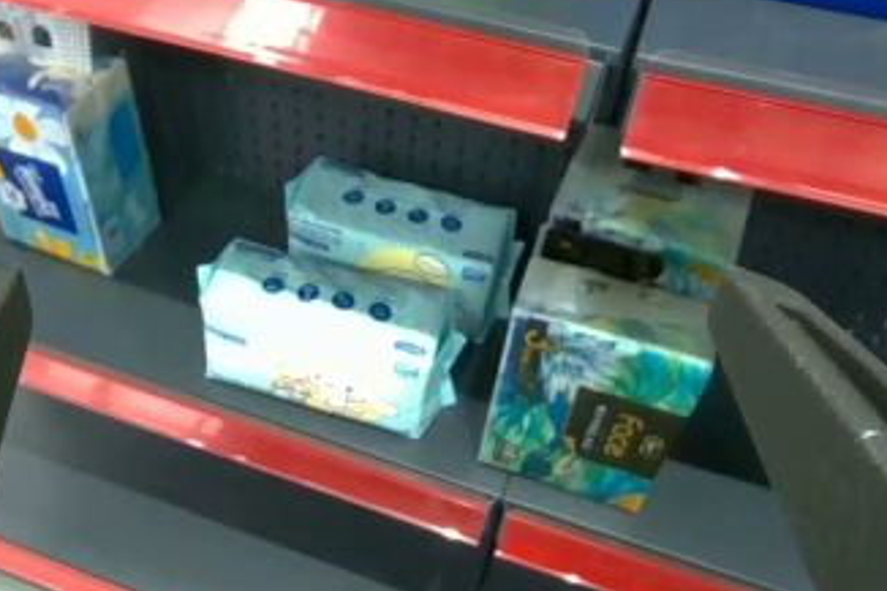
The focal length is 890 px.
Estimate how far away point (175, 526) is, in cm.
107.1
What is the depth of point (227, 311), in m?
0.712
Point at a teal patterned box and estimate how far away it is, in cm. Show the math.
Position in the image: (610, 349)
Endpoints: (508, 339), (695, 405)
Size in pixels = sqrt((695 - 508)**2 + (405 - 339)**2) = 198 px
Actual size ~ 12.8 cm
Distance from the camera = focal length * actual size / size in pixels = 890 * 12.8 / 198 = 57.5 cm
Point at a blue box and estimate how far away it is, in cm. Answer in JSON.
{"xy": [47, 118], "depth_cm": 73.1}
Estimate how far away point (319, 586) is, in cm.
102.7
